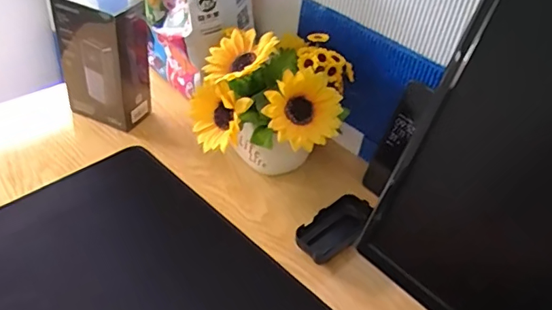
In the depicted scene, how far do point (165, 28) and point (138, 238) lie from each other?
29.6 centimetres

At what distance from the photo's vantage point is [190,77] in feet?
2.411

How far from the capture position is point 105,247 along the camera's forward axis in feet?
2.065

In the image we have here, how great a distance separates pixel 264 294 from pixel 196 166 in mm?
215

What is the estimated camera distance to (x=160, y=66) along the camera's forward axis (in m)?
0.799

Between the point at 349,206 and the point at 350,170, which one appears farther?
the point at 350,170

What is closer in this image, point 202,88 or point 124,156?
point 202,88

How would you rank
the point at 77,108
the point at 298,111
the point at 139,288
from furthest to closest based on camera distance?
the point at 77,108
the point at 139,288
the point at 298,111

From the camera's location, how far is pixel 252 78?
2.146 feet

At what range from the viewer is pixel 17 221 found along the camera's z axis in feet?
1.928

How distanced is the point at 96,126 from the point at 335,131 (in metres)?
0.364

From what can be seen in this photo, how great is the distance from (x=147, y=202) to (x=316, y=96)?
0.257 m

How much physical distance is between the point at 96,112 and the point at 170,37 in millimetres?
154

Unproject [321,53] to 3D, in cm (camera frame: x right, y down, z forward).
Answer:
(5.7, -12.7, 62.7)

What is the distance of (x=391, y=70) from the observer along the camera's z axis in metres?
0.641

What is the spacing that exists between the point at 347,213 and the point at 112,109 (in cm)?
36.3

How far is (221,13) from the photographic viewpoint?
26.33 inches

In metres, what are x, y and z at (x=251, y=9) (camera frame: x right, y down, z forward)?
(-0.035, -0.213, 0.737)

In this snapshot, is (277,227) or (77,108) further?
(77,108)

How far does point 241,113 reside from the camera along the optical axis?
602 millimetres

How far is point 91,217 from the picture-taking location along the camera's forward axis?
614 mm

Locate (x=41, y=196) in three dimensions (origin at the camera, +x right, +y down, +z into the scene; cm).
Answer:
(-28.8, 5.1, 61.6)

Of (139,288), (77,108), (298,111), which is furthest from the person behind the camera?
(77,108)
